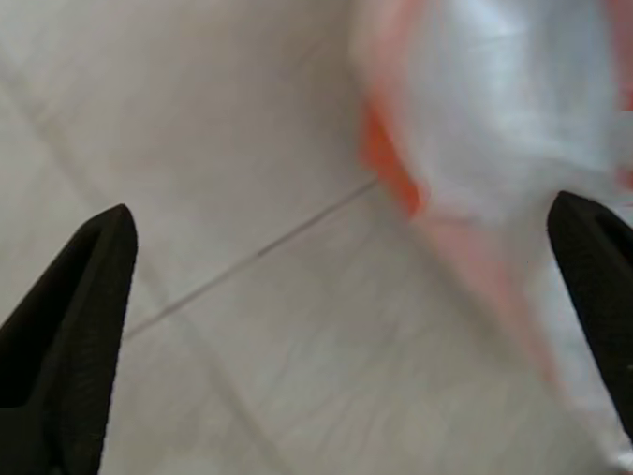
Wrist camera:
lens-to-spot at (x=118, y=148) distance: 10.6 inches.
the spot at (x=228, y=453) depth estimate: 13.0 inches.
camera depth of the spot at (x=345, y=215): 12.2 inches.
